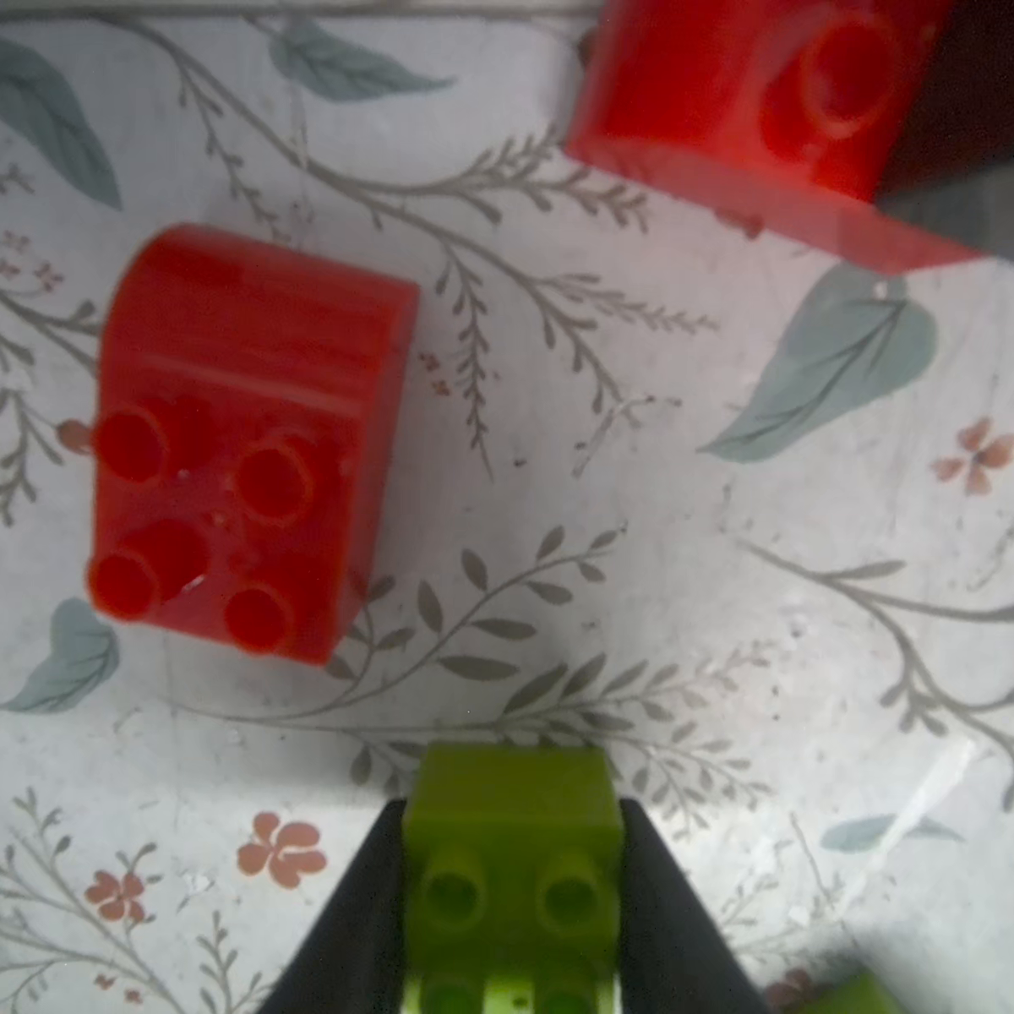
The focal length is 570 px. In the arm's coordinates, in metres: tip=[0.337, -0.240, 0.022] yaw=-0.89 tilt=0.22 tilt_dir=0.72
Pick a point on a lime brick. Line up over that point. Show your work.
Lime brick: pixel (512, 877)
Going straight down, the gripper lands at: (508, 825)
Error right in the picture ~ 0.001 m
Error up in the picture ~ 0.007 m, after correcting for the viewing angle (in raw pixels, the point is below the landing spot)
Picture right, in the arm's axes = (cos(yaw), sin(yaw)) = (cos(-0.89), sin(-0.89)) = (0.629, -0.777)
Picture up, in the arm's axes = (-sin(yaw), cos(yaw)) = (0.777, 0.629)
Move = error right * picture right + error up * picture up = 0.001 * (0.629, -0.777) + 0.007 * (0.777, 0.629) = (0.006, 0.004) m
Goal = tip + move = (0.337, -0.240) + (0.006, 0.004) = (0.343, -0.236) m
Distance to move = sqrt(0.006**2 + 0.004**2) = 0.007 m
Lined up before moving (within 0.02 m)? 0.007 < 0.02, so yes
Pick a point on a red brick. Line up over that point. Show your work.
Red brick: pixel (240, 438)
Going straight down, the gripper lands at: (508, 825)
Error right in the picture ~ -0.031 m
Error up in the picture ~ 0.064 m
Picture right, in the arm's axes = (cos(yaw), sin(yaw)) = (cos(-0.89), sin(-0.89)) = (0.629, -0.777)
Picture up, in the arm's axes = (-sin(yaw), cos(yaw)) = (0.777, 0.629)
Move = error right * picture right + error up * picture up = -0.031 * (0.629, -0.777) + 0.064 * (0.777, 0.629) = (0.030, 0.064) m
Goal = tip + move = (0.337, -0.240) + (0.030, 0.064) = (0.367, -0.176) m
Distance to move = sqrt(0.030**2 + 0.064**2) = 0.071 m
Lined up before moving (within 0.02 m)? 0.071 >= 0.02, so no
